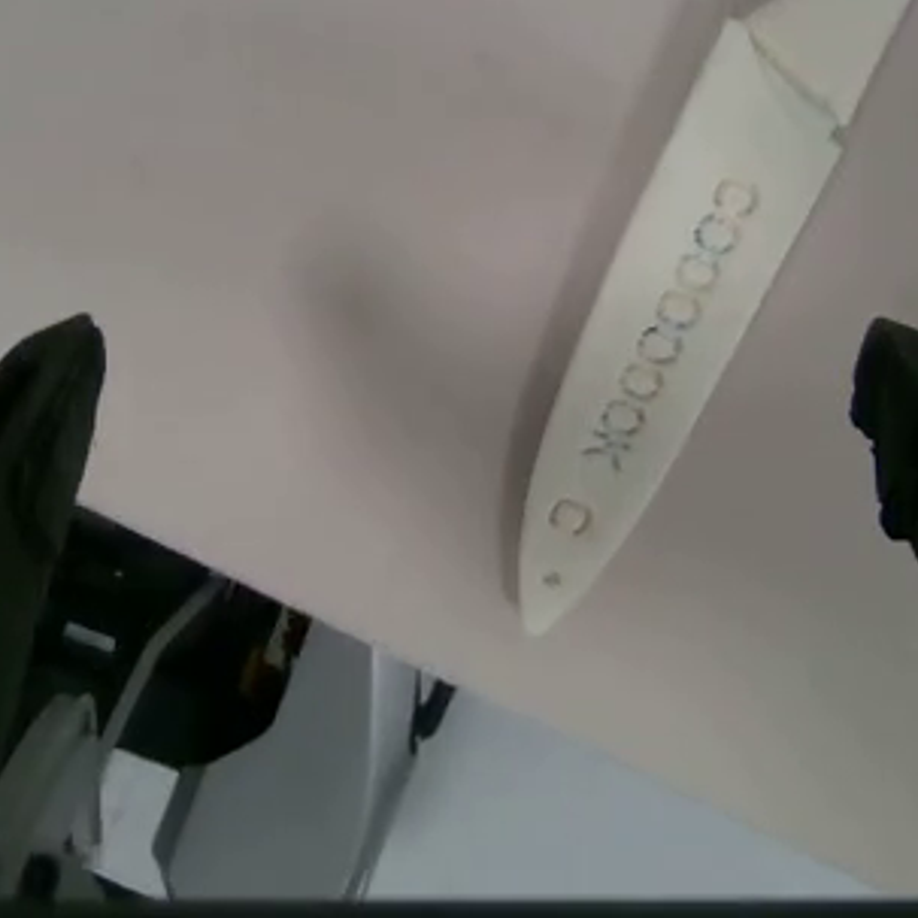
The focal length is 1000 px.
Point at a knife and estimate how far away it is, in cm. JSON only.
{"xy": [755, 146], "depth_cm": 15.8}
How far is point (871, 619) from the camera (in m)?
0.180
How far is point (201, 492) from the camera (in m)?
0.190
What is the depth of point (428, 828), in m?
1.040
